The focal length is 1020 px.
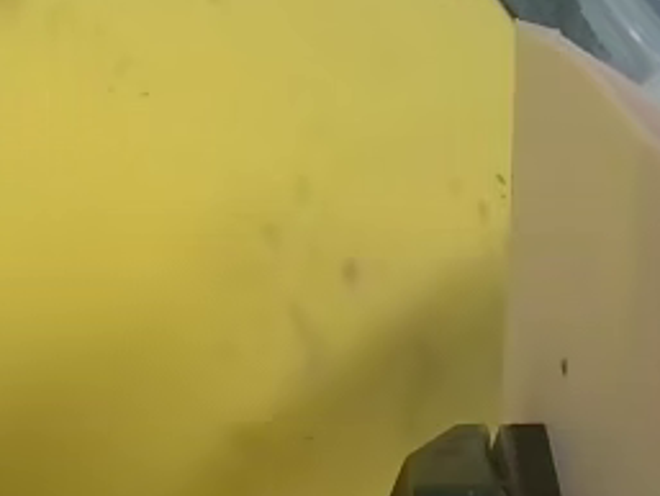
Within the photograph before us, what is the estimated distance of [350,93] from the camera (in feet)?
0.966

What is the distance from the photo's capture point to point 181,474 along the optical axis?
17.6cm

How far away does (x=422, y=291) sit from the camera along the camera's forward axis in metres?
0.257

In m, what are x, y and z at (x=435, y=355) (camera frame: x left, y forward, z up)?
(-0.026, 0.244, -0.026)

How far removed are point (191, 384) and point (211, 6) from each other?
0.121m

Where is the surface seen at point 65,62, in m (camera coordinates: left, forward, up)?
(0.055, 0.225, 0.038)

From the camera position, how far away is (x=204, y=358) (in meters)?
0.197

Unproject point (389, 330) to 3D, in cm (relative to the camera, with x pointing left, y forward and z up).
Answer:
(-1.4, 23.9, -2.0)

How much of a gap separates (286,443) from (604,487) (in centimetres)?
13.9

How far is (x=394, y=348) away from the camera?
23.6 cm

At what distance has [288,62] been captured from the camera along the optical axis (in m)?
0.283

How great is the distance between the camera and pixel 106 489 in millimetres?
165

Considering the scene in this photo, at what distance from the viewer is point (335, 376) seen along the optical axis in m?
0.217

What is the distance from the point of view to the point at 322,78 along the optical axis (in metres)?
0.290

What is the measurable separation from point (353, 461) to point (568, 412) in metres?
0.138
